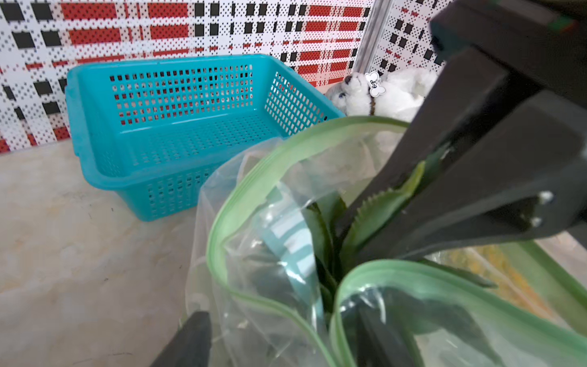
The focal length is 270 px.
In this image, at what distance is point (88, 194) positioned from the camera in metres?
0.360

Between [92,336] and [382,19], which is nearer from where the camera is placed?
[92,336]

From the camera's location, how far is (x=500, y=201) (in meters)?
0.084

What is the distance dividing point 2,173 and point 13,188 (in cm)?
3.8

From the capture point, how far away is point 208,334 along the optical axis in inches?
3.78

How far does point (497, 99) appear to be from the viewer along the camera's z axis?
0.297 ft

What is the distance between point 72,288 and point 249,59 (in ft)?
1.437

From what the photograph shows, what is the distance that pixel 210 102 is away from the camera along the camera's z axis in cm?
51.9

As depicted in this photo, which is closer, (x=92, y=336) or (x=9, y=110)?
(x=92, y=336)

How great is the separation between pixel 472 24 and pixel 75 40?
507 millimetres

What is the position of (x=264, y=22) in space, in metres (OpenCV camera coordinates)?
(-0.064, -0.328, 0.572)

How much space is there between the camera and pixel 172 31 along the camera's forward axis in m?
0.466

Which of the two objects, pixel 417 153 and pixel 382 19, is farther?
pixel 382 19

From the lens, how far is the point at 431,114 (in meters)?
0.098

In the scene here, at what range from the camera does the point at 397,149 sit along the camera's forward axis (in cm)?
10.4

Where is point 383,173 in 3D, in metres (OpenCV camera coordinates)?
(0.034, -0.004, 0.106)

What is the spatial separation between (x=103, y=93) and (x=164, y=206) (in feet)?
0.718
